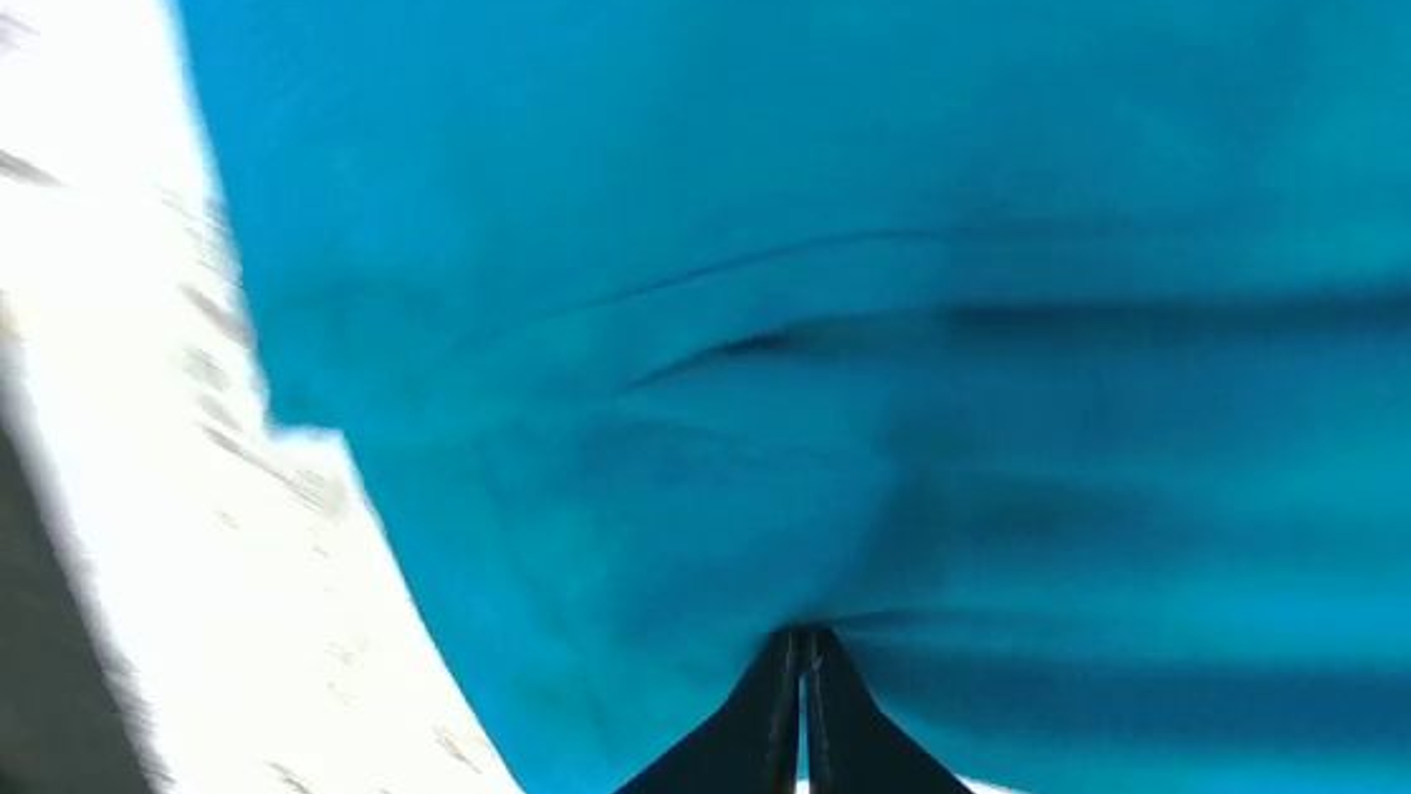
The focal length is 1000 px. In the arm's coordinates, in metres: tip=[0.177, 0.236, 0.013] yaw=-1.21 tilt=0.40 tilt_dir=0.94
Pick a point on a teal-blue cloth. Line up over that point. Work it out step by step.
Teal-blue cloth: at (1081, 307)
Spot straight below the gripper: (802, 646)
Offset right in the picture ≈ 0.034 m
Offset up in the picture ≈ 0.056 m
Picture right, in the arm's axes = (cos(yaw), sin(yaw)) = (cos(-1.21), sin(-1.21)) = (0.353, -0.936)
Picture up, in the arm's axes = (-sin(yaw), cos(yaw)) = (0.936, 0.353)
Move = offset right × picture right + offset up × picture up = 0.034 × (0.353, -0.936) + 0.056 × (0.936, 0.353) = (0.064, -0.012) m
New position = tip + move = (0.177, 0.236) + (0.064, -0.012) = (0.241, 0.224) m
Distance to move = √(0.064² + (-0.012)²) = 0.065 m
Lined up to begin with (within 0.02 m)? 0.065 ≥ 0.02, so no
